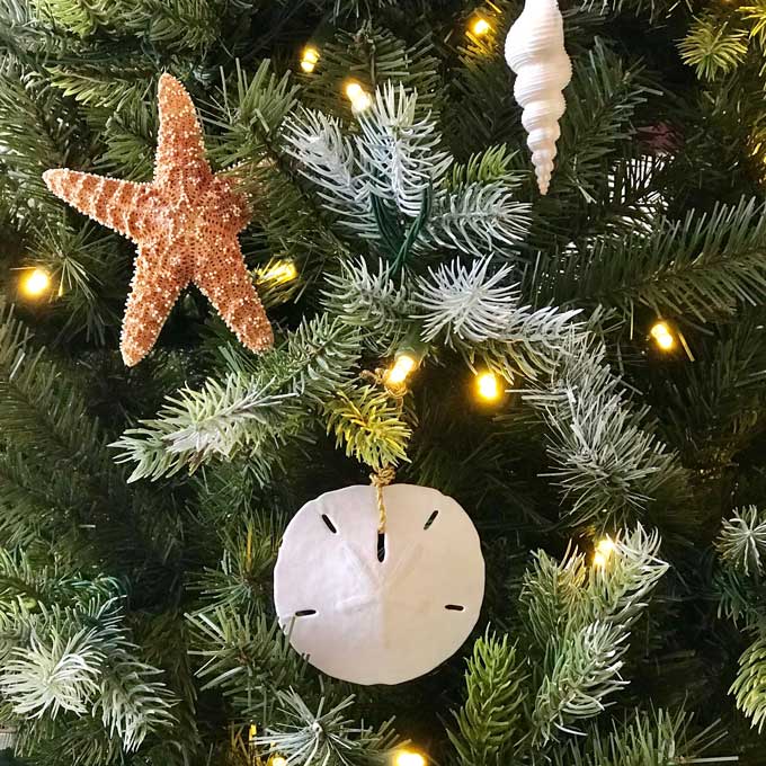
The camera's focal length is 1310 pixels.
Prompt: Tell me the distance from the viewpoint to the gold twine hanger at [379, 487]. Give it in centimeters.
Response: 47.6

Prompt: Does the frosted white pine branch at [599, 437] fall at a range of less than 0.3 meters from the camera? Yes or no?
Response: No

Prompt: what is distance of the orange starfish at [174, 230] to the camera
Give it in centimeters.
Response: 47.1

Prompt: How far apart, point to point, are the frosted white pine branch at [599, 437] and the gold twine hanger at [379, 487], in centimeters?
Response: 8.1

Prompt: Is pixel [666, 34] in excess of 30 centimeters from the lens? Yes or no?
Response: Yes

